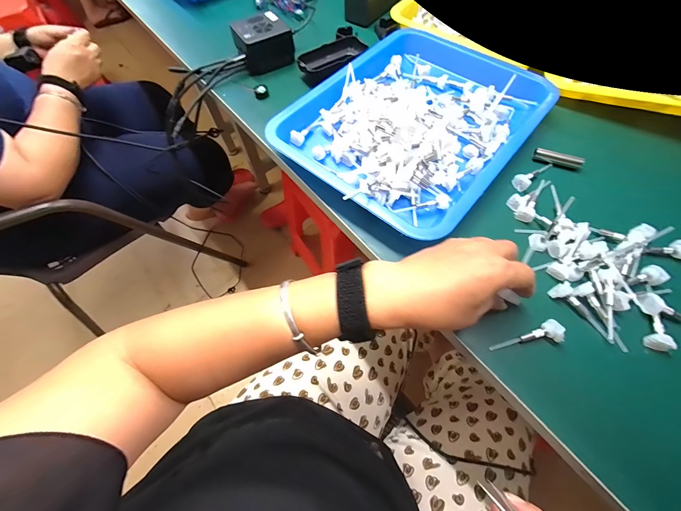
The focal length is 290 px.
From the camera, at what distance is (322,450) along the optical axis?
370 mm

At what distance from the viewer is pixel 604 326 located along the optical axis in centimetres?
26.9

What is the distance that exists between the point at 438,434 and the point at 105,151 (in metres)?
0.835

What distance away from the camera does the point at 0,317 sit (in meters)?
1.182

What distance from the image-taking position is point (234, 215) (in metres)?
1.274

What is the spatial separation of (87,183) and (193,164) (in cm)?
22.1

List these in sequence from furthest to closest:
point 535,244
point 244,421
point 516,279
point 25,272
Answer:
point 25,272 > point 244,421 > point 535,244 > point 516,279

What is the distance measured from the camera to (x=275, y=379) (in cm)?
46.3

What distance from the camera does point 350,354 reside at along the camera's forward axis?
48.2 centimetres

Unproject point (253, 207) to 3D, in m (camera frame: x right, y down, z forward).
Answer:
(-0.383, -0.214, 1.289)

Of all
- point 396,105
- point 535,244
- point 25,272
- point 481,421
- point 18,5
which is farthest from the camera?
point 18,5

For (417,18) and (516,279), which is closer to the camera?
(516,279)

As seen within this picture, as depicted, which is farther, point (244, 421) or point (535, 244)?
point (244, 421)

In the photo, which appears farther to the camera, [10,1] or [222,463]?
[10,1]

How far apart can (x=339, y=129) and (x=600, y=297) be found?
1.135 feet

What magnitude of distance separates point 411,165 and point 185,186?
0.659 m

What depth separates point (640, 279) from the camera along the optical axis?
28.6 cm

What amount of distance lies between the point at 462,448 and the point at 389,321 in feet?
1.152

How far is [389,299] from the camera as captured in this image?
0.692 feet

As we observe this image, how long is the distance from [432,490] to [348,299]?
366 millimetres

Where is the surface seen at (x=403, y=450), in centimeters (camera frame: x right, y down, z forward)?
(9.7, 29.8, 44.6)

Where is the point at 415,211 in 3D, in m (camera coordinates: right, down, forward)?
(0.083, -0.049, 0.326)

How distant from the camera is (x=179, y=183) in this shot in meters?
0.752
